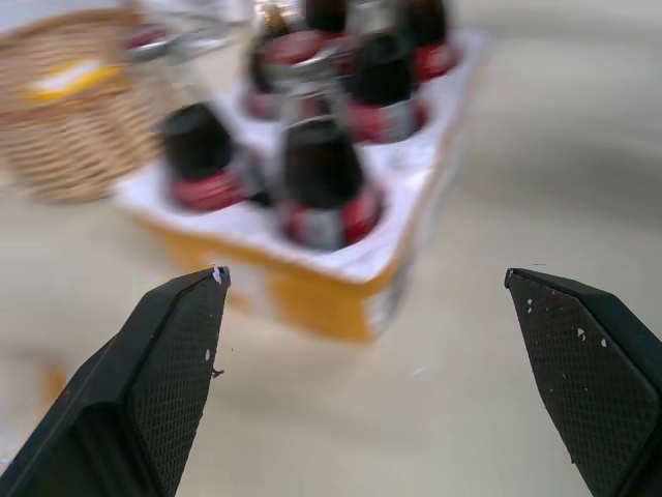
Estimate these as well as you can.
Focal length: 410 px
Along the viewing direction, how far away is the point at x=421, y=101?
about 0.272 metres

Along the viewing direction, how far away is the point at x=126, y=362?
about 0.061 metres

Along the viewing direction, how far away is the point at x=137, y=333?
about 0.066 metres

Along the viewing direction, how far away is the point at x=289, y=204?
about 0.209 metres

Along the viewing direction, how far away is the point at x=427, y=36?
about 0.291 metres

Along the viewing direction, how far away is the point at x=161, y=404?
about 0.065 metres

